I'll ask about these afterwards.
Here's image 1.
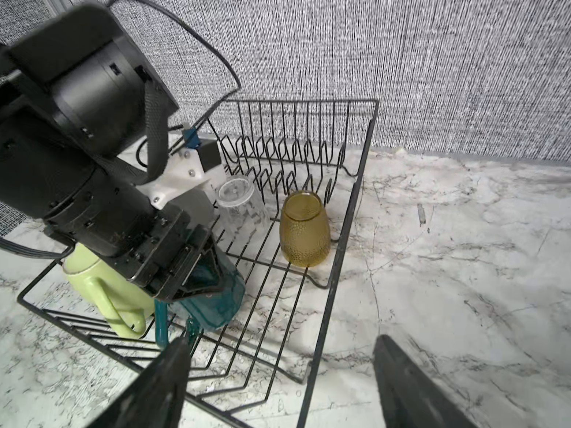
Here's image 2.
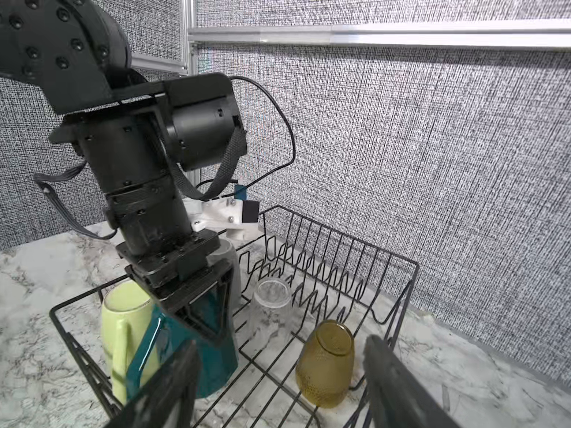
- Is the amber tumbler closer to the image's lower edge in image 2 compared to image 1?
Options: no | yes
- yes
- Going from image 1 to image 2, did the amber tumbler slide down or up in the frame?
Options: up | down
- down
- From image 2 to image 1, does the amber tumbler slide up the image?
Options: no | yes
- yes
